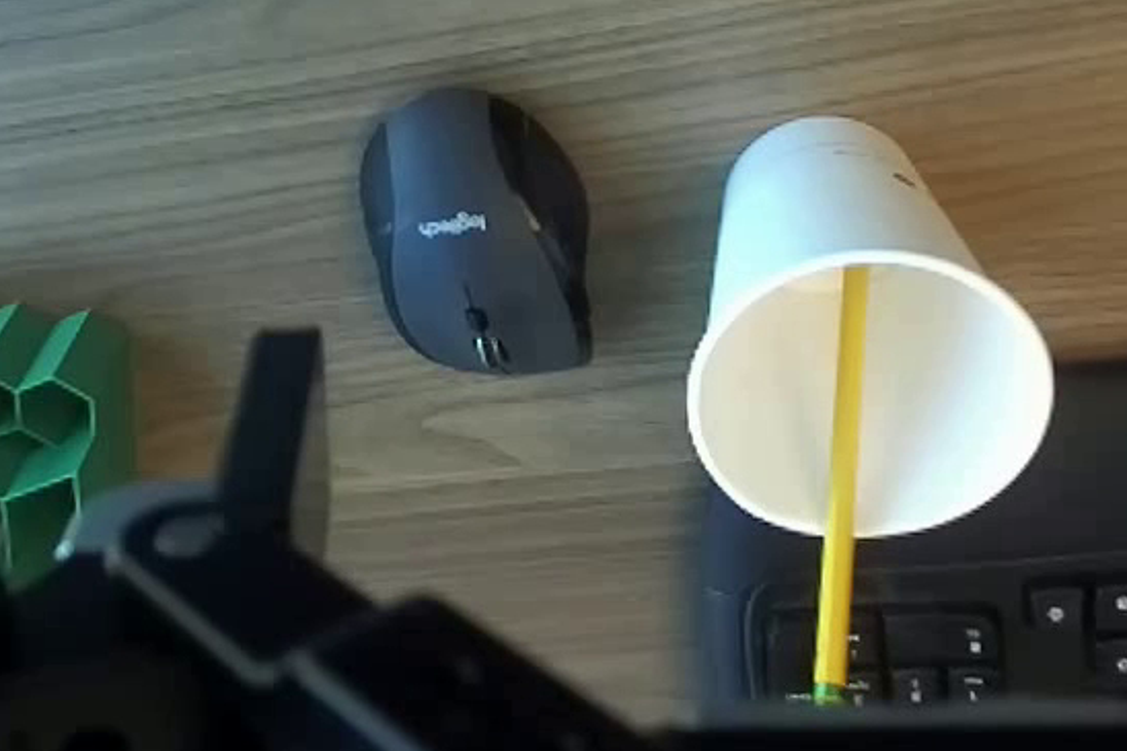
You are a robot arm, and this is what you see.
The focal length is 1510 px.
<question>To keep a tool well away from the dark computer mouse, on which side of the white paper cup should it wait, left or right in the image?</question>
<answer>Right</answer>
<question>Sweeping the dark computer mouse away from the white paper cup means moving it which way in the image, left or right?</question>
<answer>Left</answer>
